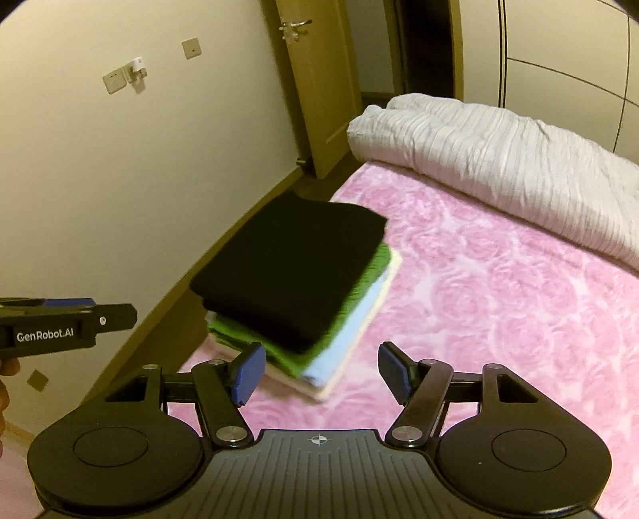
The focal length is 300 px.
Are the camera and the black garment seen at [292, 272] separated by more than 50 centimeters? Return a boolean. False
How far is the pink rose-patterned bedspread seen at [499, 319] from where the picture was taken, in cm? 44.4 centimeters
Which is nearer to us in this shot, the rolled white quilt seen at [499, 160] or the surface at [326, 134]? The rolled white quilt seen at [499, 160]
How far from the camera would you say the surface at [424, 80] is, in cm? 234.8 centimeters
